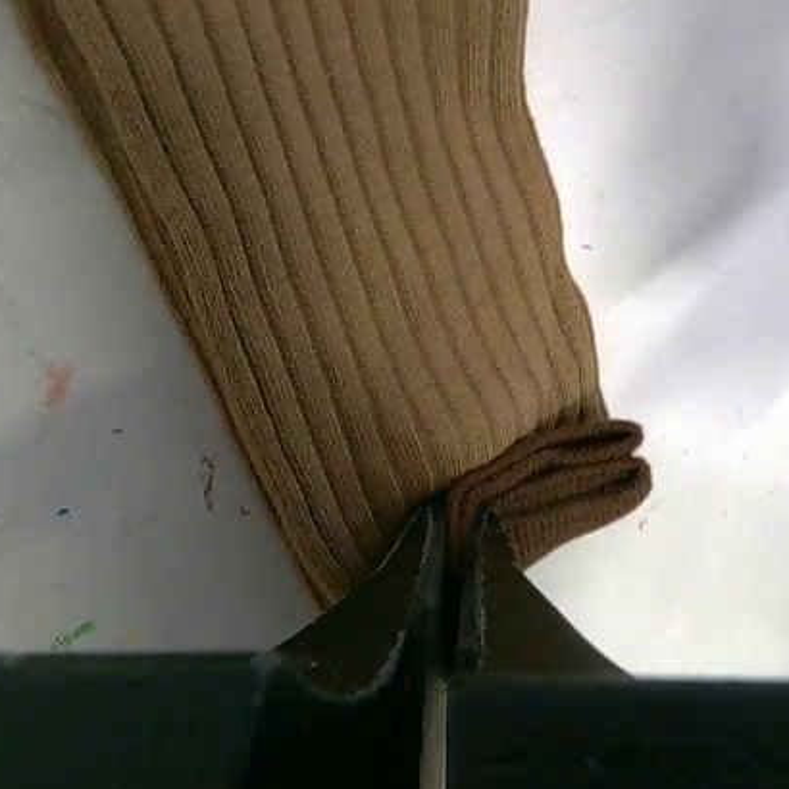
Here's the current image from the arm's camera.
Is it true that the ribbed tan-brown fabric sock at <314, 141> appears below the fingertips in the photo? No.
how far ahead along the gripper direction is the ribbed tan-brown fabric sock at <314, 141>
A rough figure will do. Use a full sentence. Ignoring sideways offset, the ribbed tan-brown fabric sock at <314, 141> is ahead of the fingertips along the gripper's pointing direction by 0.03m.
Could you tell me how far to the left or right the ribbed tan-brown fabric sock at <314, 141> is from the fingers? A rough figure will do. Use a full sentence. The sideways correction needed to align the end effector with the ribbed tan-brown fabric sock at <314, 141> is 0.02m left.
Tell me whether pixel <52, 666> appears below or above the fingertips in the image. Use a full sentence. In the image, pixel <52, 666> is below the fingertips.
